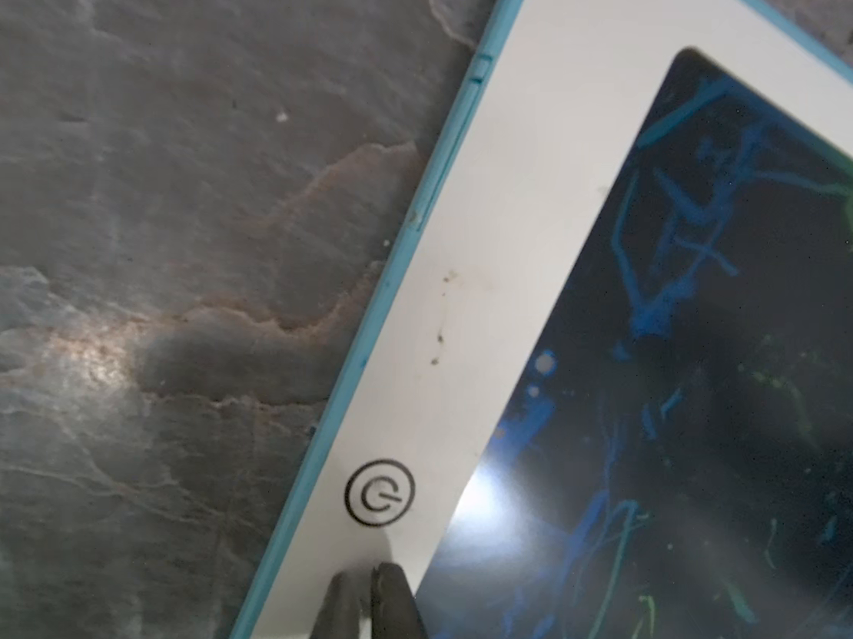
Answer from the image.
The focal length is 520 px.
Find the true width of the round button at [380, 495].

Best guess: 0.013 metres.

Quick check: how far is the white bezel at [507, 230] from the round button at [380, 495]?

Estimated: 0.049 metres.

